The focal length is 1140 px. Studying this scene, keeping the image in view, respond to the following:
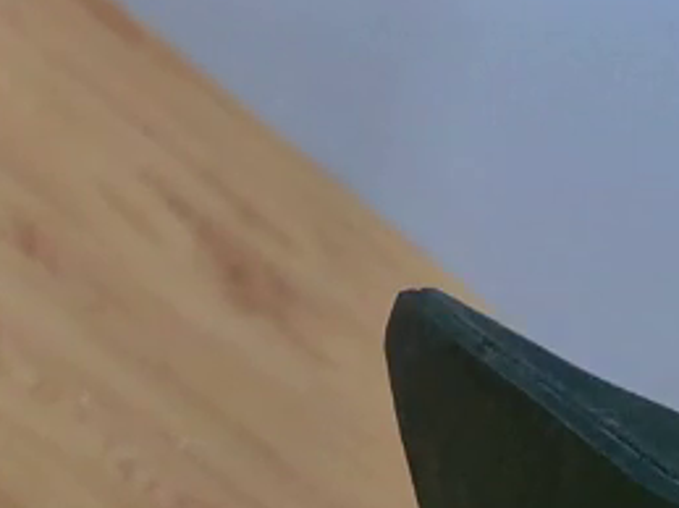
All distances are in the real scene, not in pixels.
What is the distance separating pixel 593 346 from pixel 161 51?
0.407m

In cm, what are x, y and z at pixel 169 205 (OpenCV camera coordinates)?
(-11.1, -3.1, 73.0)

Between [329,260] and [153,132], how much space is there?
15.7cm

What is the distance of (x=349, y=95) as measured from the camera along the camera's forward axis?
2.713 feet

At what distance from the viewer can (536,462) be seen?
0.116 meters

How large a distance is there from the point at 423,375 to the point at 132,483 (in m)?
0.481

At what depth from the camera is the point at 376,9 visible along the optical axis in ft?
2.552

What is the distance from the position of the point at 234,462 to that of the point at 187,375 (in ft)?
0.181

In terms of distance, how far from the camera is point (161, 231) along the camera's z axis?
713 millimetres

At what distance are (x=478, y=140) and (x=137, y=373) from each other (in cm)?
32.2

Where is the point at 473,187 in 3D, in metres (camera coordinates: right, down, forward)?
(0.091, -0.050, 0.865)

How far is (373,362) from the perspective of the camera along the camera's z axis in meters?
0.797

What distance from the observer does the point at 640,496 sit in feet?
0.322

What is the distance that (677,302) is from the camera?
90.5 cm

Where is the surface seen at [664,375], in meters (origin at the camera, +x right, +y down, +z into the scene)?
(0.238, 0.090, 0.956)

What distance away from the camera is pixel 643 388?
0.968 meters

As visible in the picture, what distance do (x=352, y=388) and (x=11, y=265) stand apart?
25.6 centimetres

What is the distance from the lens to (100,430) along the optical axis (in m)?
0.601
